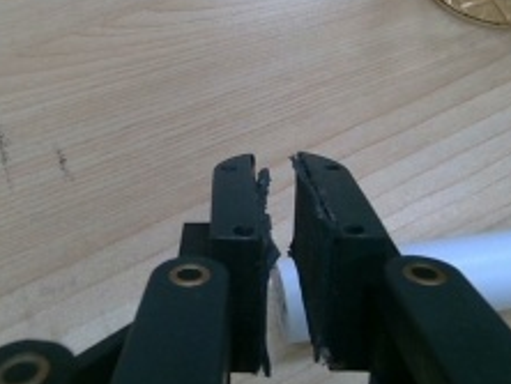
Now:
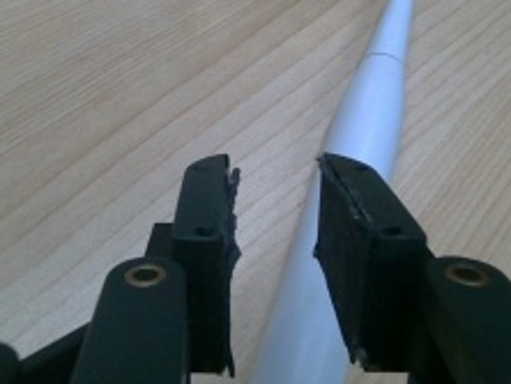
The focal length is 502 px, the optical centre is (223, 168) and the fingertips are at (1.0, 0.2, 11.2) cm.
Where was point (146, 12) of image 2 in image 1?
[347, 49]
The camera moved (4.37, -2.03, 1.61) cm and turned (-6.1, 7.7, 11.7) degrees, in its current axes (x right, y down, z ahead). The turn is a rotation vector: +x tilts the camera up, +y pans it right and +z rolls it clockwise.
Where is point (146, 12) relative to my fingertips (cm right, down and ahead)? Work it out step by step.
Match in image 1: (347, 49)
Lens distortion: small
Without the rotation = (347, 49) rotated by (6.1, -7.7, -11.7) degrees = (248, -22)
Disparity in x = 248 - 146 = 102 px
Pixels from centre = 248 - 223 = 25 px
Depth = (focal length * move right - pixels from centre * move ahead) / disparity = (502 * 4.37 - 25 * 1.61) / 102 = (2193.74 - 40.25) / 102 = 2153.49 / 102 = 21.1 cm
Right of the camera = (x - centre x) * depth / focal length = (146 - 223) * 21.1 / 502 = -3.2 cm
Down from the camera = (y - centre y) * depth / focal length = (12 - 168) * 21.1 / 502 = -6.6 cm
From the fingertips = (right, down, depth) - fingertips = (-3.2, -6.6, 21.1) - (1.0, 0.2, 11.2) = (-4.2, -6.8, 9.9) cm
Between the fingers? no
